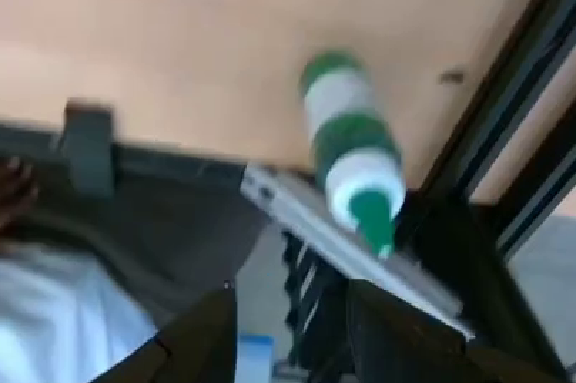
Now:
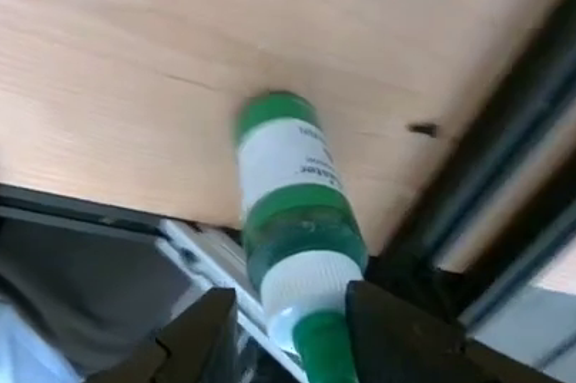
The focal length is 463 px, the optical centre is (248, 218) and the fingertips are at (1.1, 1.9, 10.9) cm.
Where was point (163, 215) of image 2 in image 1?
[247, 160]
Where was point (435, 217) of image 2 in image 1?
[465, 151]
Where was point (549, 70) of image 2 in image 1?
[552, 16]
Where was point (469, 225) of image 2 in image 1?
[493, 156]
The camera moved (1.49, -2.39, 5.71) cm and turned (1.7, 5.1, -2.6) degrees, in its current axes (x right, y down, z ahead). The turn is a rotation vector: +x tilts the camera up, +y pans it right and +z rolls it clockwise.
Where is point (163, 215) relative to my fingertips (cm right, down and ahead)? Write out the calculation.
Match in image 1: (247, 160)
Lens distortion: small
Without the rotation = (247, 160) rotated by (-1.7, -5.1, 2.6) degrees = (208, 173)
Shift in x = 208 − 163 = 45 px
Pixels from centre = 208 − 248 = -40 px
Depth = (focal length × move right − pixels from centre × move ahead) / shift = (463 × 1.49 − (-40) × 5.71) / 45 = (689.87 − (-228.4)) / 45 = 918.27 / 45 = 20.4 cm
Right of the camera = (x − centre x) × depth / focal length = (163 − 248) × 20.4 / 463 = -3.7 cm
Down from the camera = (y − centre y) × depth / focal length = (215 − 218) × 20.4 / 463 = -0.1 cm
Offset = (right, down, depth) − fingertips = (-3.7, -0.1, 20.4) − (1.1, 1.9, 10.9) = (-4.8, -2.0, 9.5) cm
Is that point where the fingertips would close? no
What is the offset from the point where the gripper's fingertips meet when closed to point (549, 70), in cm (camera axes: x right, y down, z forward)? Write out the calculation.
Match in image 1: (552, 16)
Lens distortion: small
Without the rotation = (552, 16) rotated by (-1.7, -5.1, 2.6) degrees = (501, 54)
Shift in x = 501 − 549 = -48 px
Pixels from centre = 501 − 248 = 253 px
Depth = (focal length × move right − pixels from centre × move ahead) / shift = (463 × 1.49 − 253 × 5.71) / (-48) = (689.87 − 1444.63) / (-48) = -754.76 / (-48) = 15.7 cm
Right of the camera ≈ 10.4 cm
Down from the camera ≈ -5.1 cm
Offset = (right, down, depth) − fingertips = (10.4, -5.1, 15.7) − (1.1, 1.9, 10.9) = (9.3, -7.0, 4.8) cm
Is that point where the fingertips would close? no
